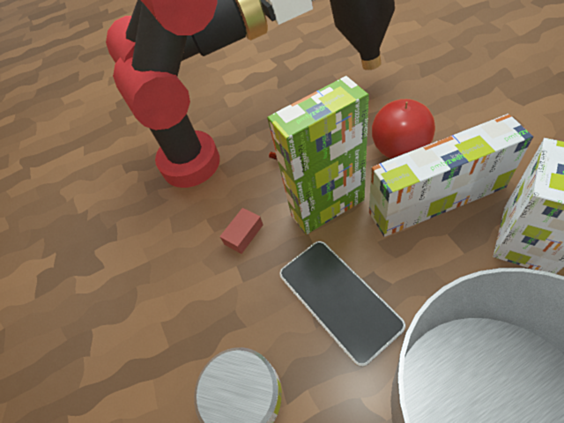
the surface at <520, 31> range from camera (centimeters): 66.5
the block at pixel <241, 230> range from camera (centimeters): 49.8
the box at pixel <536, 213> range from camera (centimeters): 36.4
